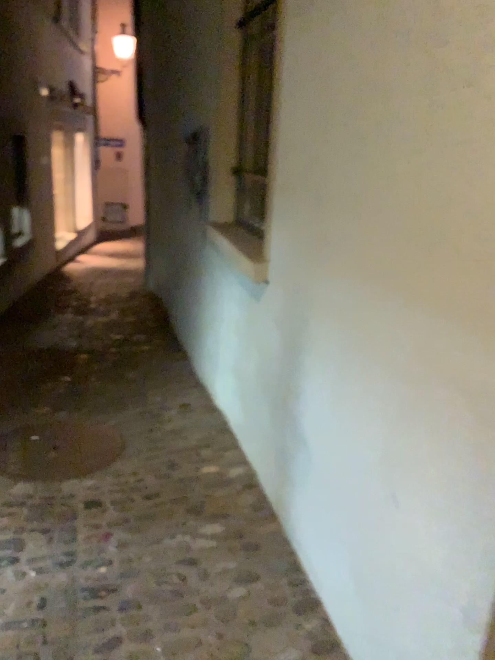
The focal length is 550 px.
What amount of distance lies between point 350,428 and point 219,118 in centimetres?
247

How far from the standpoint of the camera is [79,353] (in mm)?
4332

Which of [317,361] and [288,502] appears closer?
[317,361]

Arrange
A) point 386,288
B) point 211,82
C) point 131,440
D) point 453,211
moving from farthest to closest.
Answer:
1. point 211,82
2. point 131,440
3. point 386,288
4. point 453,211

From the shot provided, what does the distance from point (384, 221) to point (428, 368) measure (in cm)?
43

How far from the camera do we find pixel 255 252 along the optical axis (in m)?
2.91

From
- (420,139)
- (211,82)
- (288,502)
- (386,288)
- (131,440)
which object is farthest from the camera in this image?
(211,82)

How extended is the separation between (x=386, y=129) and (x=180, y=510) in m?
1.72

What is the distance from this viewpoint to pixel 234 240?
3.08 m

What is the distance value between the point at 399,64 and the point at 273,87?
155 centimetres

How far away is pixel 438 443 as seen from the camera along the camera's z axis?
3.85ft

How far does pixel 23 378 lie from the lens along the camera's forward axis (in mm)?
3746

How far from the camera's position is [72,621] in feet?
5.79

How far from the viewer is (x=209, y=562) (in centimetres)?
204

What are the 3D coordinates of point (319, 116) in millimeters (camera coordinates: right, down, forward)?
(254, -719, 1924)

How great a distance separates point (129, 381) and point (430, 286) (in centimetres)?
295

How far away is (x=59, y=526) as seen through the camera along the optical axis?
87.8 inches

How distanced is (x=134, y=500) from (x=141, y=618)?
0.68 m

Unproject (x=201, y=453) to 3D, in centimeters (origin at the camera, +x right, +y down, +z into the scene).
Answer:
(-23, 68, 285)

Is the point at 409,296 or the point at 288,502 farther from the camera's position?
the point at 288,502

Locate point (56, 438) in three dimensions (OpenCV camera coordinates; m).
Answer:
(-1.02, 0.62, 2.97)

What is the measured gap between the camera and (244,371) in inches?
121

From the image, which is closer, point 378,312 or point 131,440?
point 378,312
